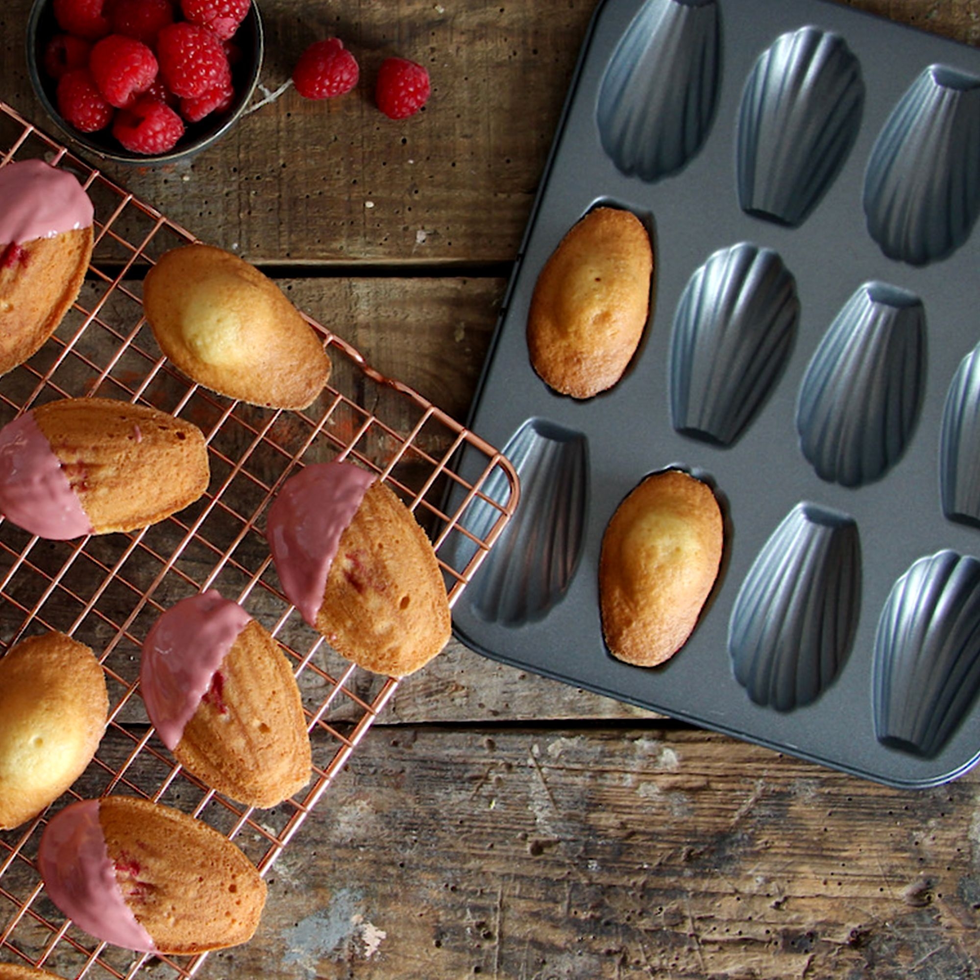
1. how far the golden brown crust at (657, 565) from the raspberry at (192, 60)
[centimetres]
23.1
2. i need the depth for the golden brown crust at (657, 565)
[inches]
21.1
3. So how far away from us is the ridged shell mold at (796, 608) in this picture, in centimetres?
56.0
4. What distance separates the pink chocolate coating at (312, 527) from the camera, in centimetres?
49.8
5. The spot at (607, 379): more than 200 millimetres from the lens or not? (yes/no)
yes
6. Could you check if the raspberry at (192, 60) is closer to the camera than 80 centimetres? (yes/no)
yes
